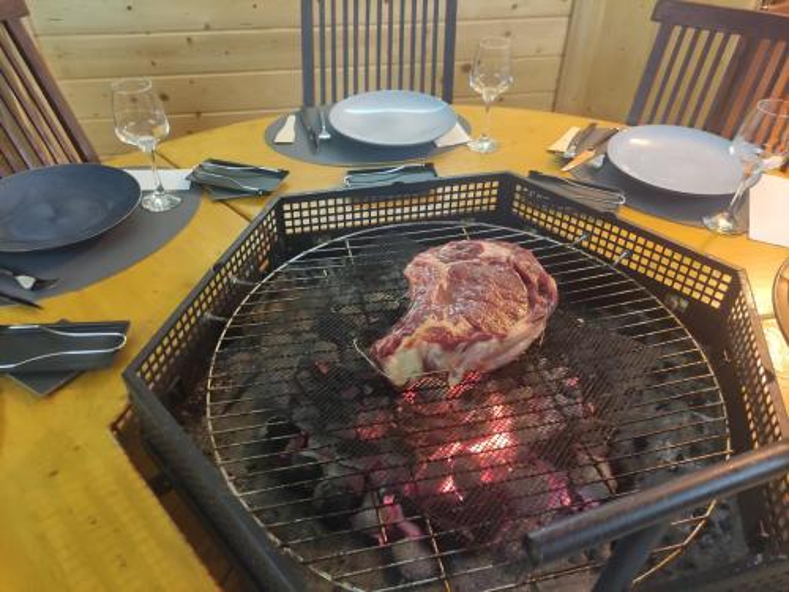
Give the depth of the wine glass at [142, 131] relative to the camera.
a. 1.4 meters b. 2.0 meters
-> a. 1.4 meters
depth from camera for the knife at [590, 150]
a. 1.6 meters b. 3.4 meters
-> a. 1.6 meters
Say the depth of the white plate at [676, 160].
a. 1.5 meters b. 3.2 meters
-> a. 1.5 meters
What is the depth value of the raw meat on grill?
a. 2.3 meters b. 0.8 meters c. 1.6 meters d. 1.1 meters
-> d. 1.1 meters
